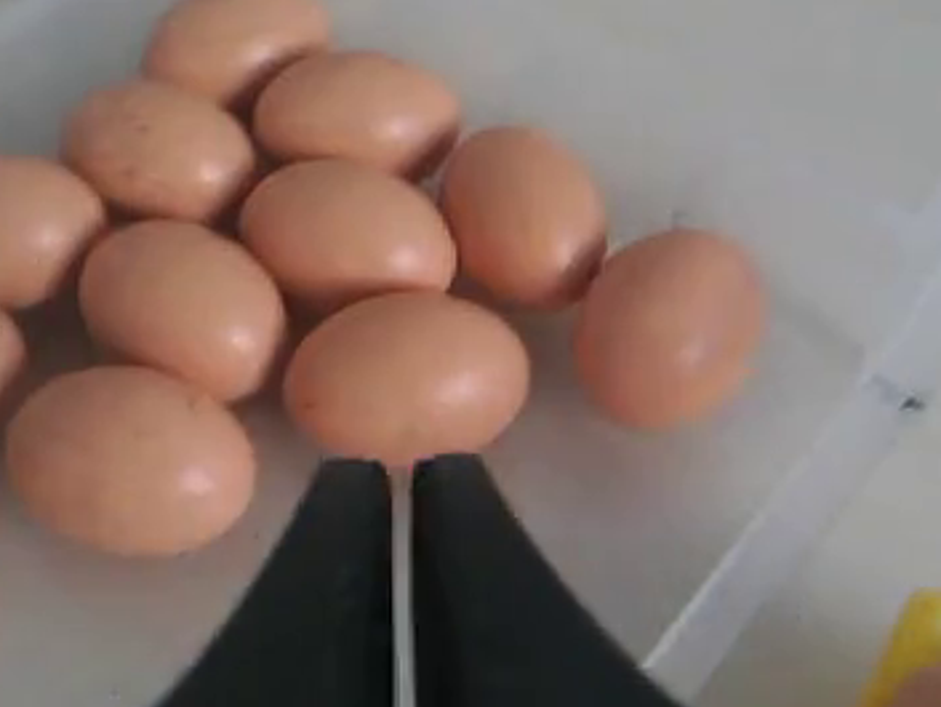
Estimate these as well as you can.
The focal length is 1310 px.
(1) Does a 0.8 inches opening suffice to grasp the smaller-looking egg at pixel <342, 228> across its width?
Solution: No
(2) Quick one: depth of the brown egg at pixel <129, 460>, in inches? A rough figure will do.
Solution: Roughly 11 inches
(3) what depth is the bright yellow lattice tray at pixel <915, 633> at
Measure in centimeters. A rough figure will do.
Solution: Roughly 8 centimeters
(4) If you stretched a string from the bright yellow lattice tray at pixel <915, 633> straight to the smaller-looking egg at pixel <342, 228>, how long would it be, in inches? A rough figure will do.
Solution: Roughly 10 inches
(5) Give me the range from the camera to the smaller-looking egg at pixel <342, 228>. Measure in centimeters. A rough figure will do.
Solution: Roughly 33 centimeters
